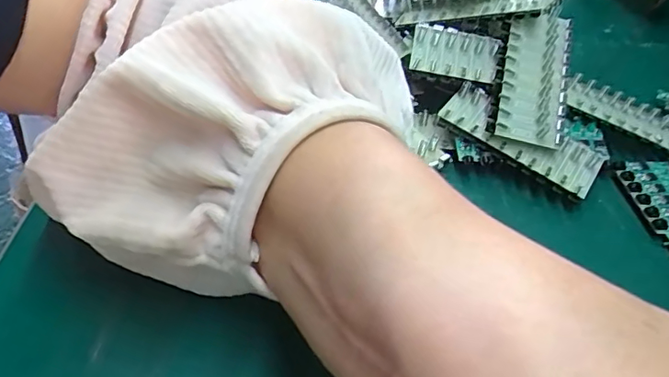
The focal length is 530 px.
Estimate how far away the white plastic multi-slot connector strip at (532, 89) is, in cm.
26.9
